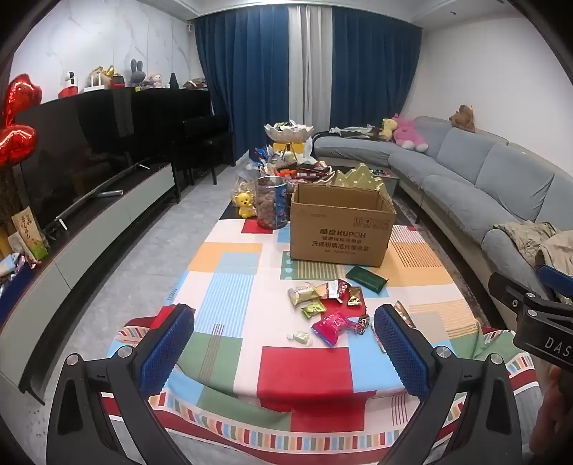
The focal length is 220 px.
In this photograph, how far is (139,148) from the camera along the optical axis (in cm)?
151.9

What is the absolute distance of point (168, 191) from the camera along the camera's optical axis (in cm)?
167.3

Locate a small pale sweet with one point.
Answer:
[299, 337]

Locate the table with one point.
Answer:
[304,375]

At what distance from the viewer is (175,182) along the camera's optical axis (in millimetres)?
1745

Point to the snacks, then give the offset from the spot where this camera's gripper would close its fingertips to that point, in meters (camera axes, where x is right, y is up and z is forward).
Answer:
(313, 309), offset (0.056, -0.091, 0.274)

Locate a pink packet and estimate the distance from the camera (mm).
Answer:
(331, 326), 356 mm

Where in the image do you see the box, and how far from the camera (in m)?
[340, 229], 0.471 m

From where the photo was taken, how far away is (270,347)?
35.3 centimetres

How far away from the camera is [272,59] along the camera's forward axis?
2029 millimetres

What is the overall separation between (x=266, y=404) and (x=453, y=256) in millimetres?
1449

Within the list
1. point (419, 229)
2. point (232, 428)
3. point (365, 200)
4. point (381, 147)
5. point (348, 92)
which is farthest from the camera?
point (348, 92)

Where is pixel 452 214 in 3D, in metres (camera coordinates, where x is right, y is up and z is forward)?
(0.951, 0.161, 0.971)

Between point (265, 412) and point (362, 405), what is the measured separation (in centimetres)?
16.0

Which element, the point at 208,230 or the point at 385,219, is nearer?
the point at 385,219

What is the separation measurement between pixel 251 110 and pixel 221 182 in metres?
1.091

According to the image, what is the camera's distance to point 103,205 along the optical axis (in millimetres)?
989

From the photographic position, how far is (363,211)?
0.439 m

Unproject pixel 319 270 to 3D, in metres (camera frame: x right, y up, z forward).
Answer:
(0.085, -0.065, 0.517)

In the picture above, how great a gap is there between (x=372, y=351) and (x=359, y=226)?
0.260m

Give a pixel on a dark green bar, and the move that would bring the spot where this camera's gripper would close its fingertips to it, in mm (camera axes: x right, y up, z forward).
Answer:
[366,278], offset (190, -46, 345)

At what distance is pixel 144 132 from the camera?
1.472m

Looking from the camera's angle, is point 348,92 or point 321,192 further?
point 348,92
